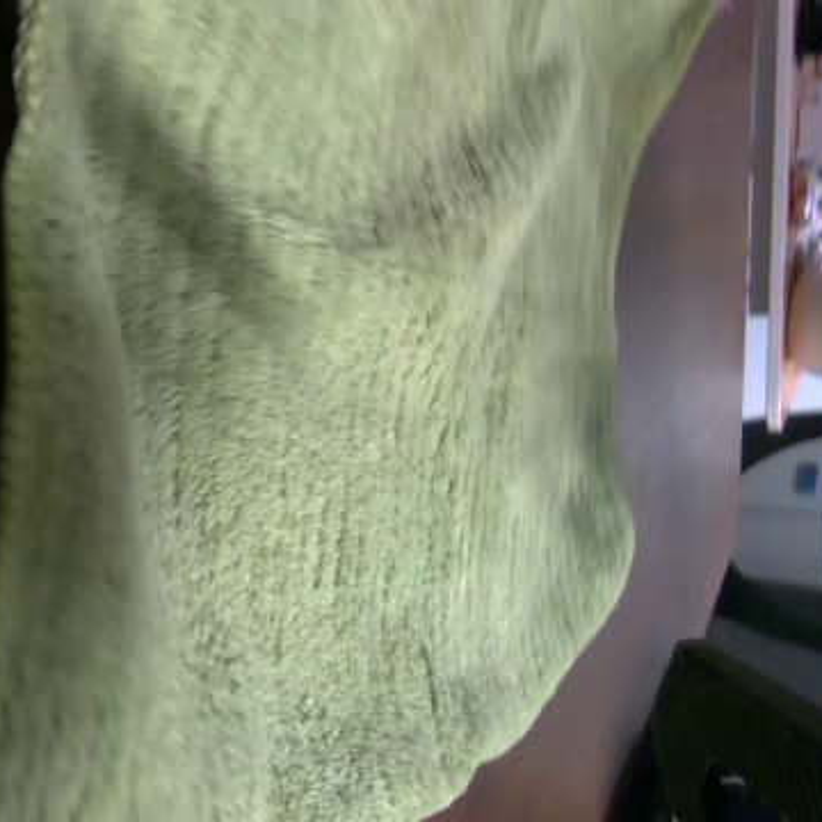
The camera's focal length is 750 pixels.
* **the cloth at column 311, row 551 fingertip range (mm):** 66
